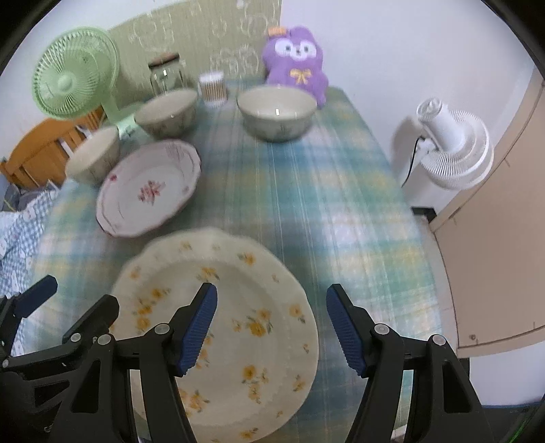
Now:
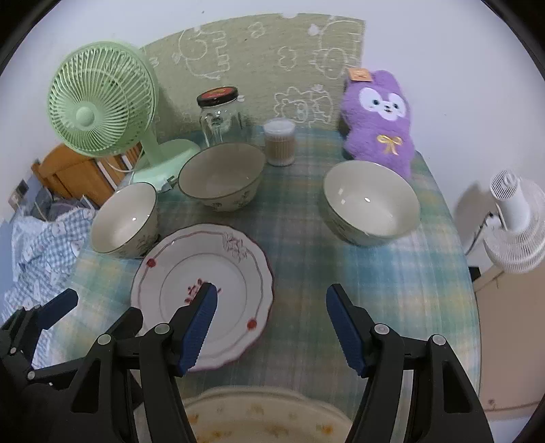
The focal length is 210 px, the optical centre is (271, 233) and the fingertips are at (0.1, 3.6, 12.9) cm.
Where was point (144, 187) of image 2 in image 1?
[108, 129]
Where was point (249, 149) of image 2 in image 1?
[188, 91]
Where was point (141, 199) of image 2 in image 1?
[106, 135]
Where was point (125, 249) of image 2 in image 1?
[94, 167]
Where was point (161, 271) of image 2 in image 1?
[121, 182]
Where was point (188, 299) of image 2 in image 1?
[141, 195]
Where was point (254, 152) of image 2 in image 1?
[191, 93]
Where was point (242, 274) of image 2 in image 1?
[181, 169]
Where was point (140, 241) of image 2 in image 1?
[106, 160]
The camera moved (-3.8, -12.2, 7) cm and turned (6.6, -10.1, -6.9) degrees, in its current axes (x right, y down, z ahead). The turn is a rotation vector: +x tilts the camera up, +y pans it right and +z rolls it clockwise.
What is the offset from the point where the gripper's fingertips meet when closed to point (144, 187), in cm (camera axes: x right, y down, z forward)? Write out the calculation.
Same point in image 1: (108, 129)
Lens distortion: too large to triangulate
Depth: about 26.8 cm
Right of the camera: about -18.9 cm
Down from the camera: about -7.0 cm
Offset = (right, down, depth) - fingertips = (-18.9, -7.0, 26.8) - (0.1, 3.6, 12.9) = (-19.0, -10.6, 13.9) cm
If I closed now, would that point be between the fingertips? no
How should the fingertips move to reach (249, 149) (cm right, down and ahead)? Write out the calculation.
Same point in image 1: (188, 91)
Lens distortion: too large to triangulate
Depth: about 29.5 cm
Right of the camera: about -3.2 cm
Down from the camera: about -12.6 cm
Offset = (right, down, depth) - fingertips = (-3.2, -12.6, 29.5) - (0.1, 3.6, 12.9) = (-3.3, -16.2, 16.6) cm
If I closed now, would that point be between the fingertips? no
